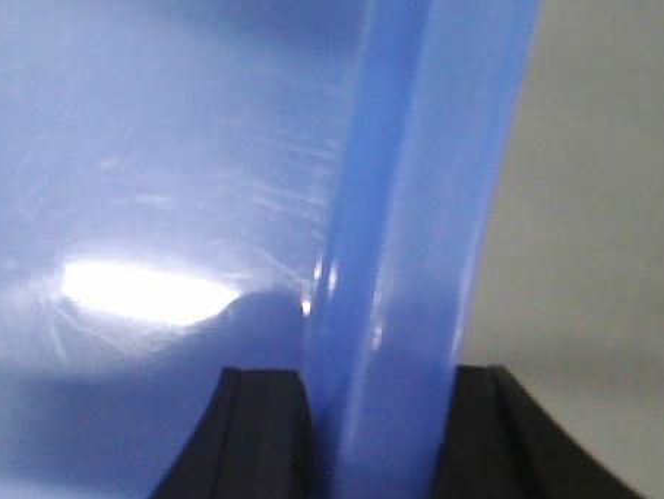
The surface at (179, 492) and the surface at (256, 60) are 8.8 centimetres apart.
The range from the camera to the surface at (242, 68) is 14.1 centimetres.
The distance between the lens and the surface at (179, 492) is 8.0 centimetres.
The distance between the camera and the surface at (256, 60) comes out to 14.1 centimetres.
